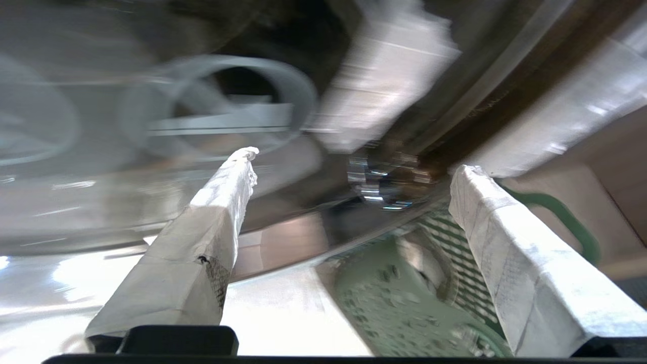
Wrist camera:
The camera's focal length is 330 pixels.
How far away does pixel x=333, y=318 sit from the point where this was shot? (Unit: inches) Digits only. 25.9
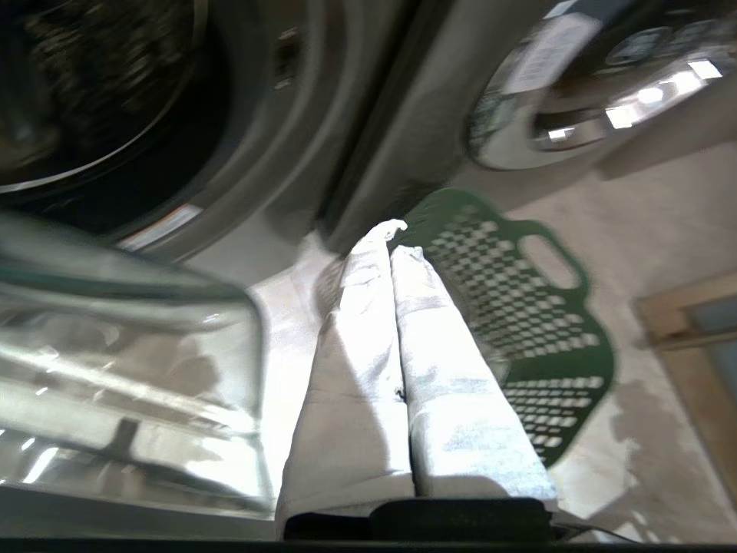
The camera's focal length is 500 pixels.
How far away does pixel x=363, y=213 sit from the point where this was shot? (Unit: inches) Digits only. 27.8
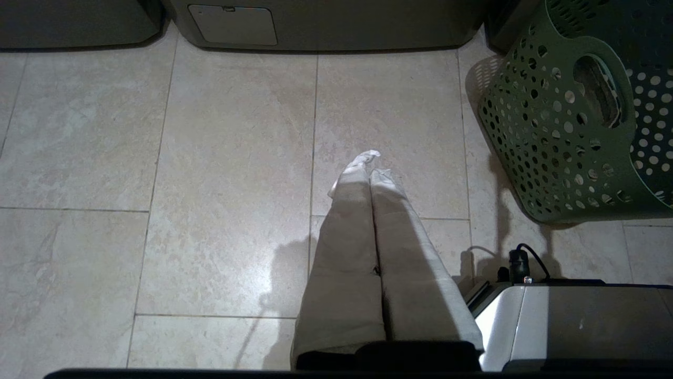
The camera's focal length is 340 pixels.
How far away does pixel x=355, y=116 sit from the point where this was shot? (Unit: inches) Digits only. 29.6
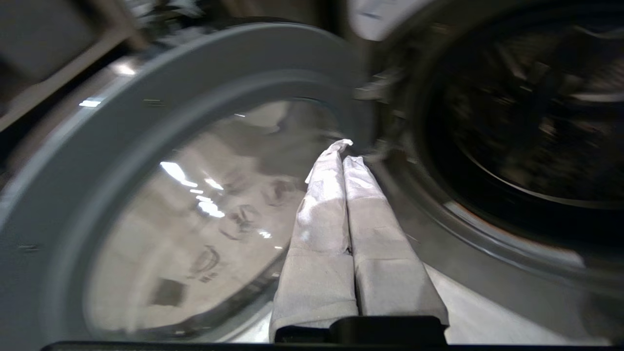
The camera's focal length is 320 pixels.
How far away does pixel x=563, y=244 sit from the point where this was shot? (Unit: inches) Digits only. 18.5
